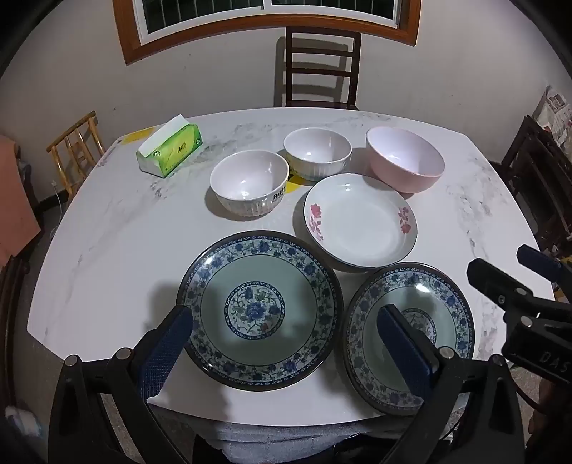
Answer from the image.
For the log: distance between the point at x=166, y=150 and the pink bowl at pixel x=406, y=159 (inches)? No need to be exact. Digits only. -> 19
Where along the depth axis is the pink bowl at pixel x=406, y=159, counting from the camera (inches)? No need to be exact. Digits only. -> 15
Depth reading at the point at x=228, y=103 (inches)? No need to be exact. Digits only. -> 39
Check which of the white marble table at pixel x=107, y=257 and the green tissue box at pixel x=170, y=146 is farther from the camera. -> green tissue box
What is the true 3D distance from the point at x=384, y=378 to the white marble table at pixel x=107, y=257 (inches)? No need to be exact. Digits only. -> 18
